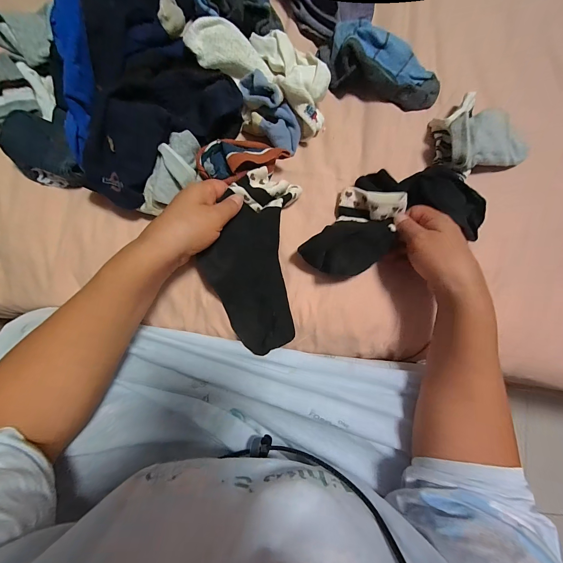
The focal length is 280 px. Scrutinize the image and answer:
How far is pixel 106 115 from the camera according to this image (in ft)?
0.93

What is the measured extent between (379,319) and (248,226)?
19.8 cm

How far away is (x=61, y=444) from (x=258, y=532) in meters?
0.20

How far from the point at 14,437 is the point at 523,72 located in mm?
695

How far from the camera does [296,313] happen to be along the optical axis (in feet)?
1.14

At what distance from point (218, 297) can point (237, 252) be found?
6.8 cm

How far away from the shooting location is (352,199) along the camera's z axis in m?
0.35

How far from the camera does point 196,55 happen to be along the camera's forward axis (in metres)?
0.33

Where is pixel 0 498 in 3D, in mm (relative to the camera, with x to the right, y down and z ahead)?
(-191, 148, 189)

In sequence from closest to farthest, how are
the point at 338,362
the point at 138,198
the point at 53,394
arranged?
the point at 53,394 < the point at 138,198 < the point at 338,362

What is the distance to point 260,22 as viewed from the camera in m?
0.33

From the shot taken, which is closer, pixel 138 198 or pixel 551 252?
pixel 138 198

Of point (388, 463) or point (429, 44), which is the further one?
point (429, 44)

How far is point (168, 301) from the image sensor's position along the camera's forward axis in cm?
34.5

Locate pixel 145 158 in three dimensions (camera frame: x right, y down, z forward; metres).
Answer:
(-0.149, -0.135, 0.305)

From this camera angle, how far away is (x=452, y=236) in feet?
0.91

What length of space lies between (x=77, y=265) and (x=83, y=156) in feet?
0.41

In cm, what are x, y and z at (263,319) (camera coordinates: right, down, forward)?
(-2.1, 4.6, 33.2)

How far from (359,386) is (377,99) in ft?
1.22

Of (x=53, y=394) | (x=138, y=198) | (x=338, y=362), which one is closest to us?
(x=53, y=394)

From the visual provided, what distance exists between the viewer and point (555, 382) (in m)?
0.38

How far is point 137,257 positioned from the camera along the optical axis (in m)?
0.25

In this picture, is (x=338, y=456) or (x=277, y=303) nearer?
(x=277, y=303)
